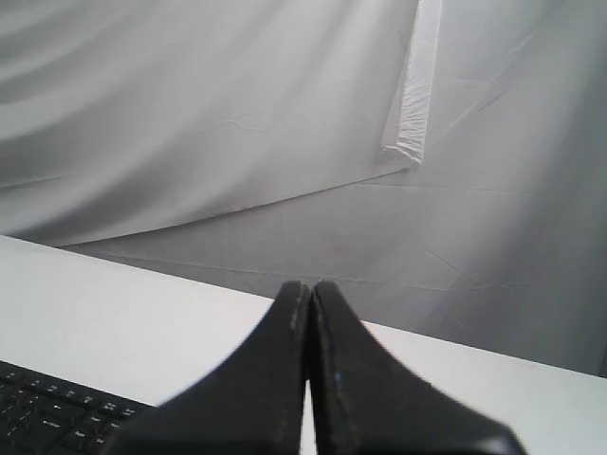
what depth is the keyboard at <48, 418> at
I need it in cm.
Looks like 39.2 cm.
If I'm looking through this camera, how far away is the surface at <76, 66>, in cm?
Somewhere near 121.0 cm.
Could you work out the distance between the keyboard at <48, 418> and the surface at <527, 353>, in cm?
Roughly 99.2 cm in a straight line.
Find the depth of the surface at <546, 73>. I need it in cm.
Roughly 95.2 cm from the viewpoint.
I'm checking: the surface at <527, 353> further than 240 cm from the camera? Reply YES or NO.
NO
i need the depth for the surface at <218, 375>
I need it in cm.
It's roughly 7.3 cm from the lens.
i need the depth for the surface at <492, 126>
I need it in cm.
Close to 99.3 cm.
What depth does the camera see the surface at <425, 94> at, in cm?
Somewhere near 100.2 cm.
